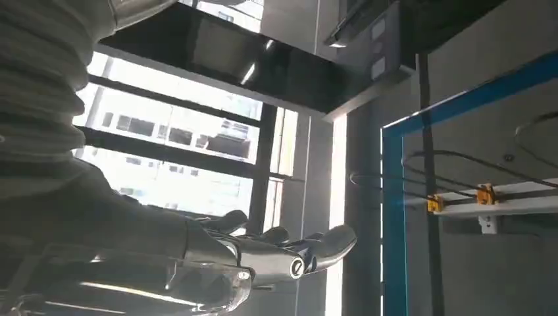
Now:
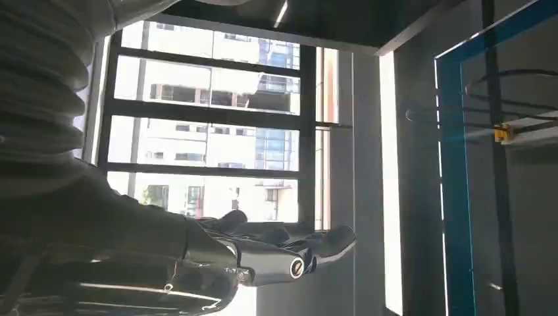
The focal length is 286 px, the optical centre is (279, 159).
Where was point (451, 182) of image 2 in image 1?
[390, 243]
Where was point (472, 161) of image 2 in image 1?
[409, 227]
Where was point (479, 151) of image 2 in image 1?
[417, 217]
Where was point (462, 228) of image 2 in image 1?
[399, 293]
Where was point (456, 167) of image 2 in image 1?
[396, 231]
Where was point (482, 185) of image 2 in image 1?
[418, 250]
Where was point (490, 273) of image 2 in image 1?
out of view
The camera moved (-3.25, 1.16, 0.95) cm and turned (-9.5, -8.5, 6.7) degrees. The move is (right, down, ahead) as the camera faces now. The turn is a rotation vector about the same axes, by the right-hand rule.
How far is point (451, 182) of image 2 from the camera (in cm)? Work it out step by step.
Match in image 1: (390, 243)
Lens distortion: small
With the camera's turn undone = (390, 243) rotated by (9.5, 8.5, -6.7) degrees = (445, 181)
Disparity in x = 445 − 451 = -6 px, too small to triangulate
Depth ≈ 159.6 cm
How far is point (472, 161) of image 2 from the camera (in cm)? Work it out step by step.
Match in image 1: (409, 227)
Lens distortion: small
With the camera's turn undone = (409, 227) rotated by (9.5, 8.5, -6.7) degrees = (466, 163)
Disparity in x = 466 − 472 = -6 px, too small to triangulate
Depth ≈ 158.8 cm
